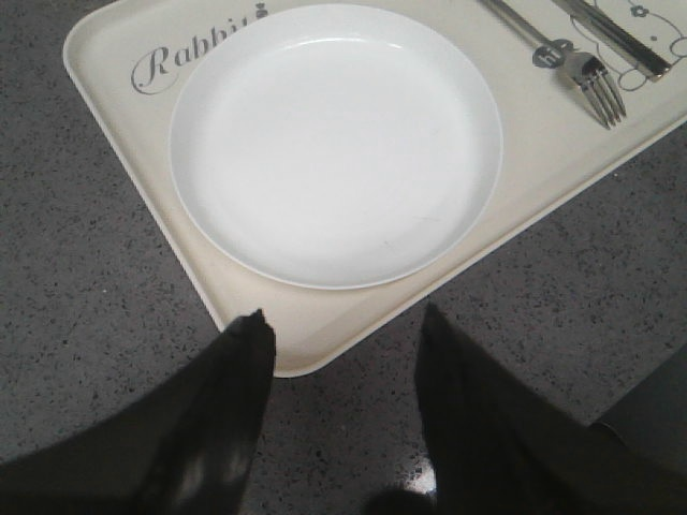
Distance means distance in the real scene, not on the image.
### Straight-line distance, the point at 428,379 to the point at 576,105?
26.7 centimetres.

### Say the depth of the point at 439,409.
10.7 centimetres.

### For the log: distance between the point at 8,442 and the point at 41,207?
12.3 centimetres.

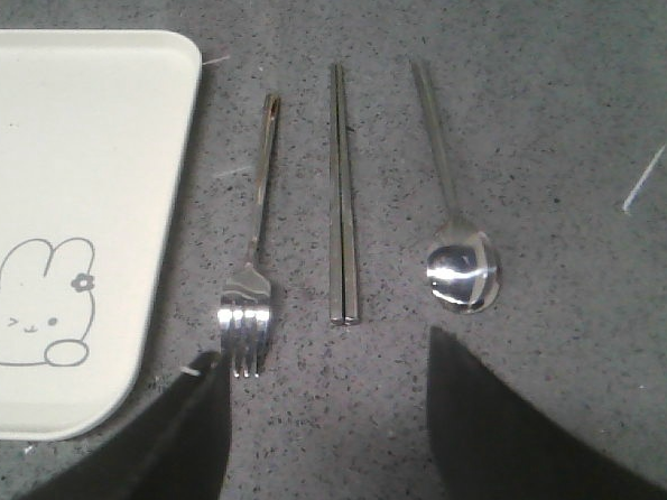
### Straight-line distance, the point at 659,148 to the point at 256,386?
26.7 centimetres.

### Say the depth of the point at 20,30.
37.0 centimetres.

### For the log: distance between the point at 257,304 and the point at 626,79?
27.9 centimetres.

